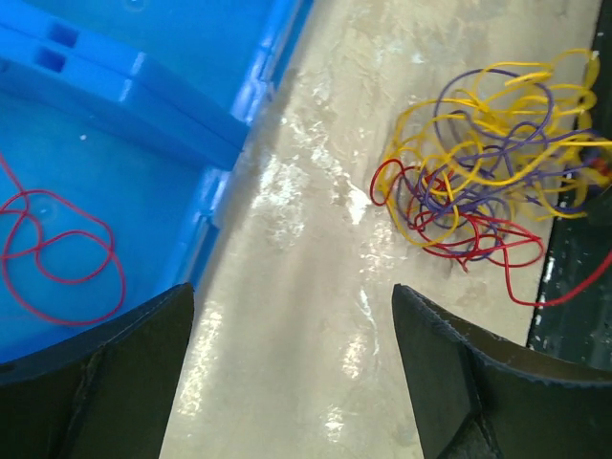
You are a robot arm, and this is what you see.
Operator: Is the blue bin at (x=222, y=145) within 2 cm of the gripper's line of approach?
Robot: no
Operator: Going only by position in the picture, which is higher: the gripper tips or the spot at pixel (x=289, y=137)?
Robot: the spot at pixel (x=289, y=137)
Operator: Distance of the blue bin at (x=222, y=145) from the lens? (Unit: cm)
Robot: 18.5 cm
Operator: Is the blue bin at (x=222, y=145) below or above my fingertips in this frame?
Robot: above
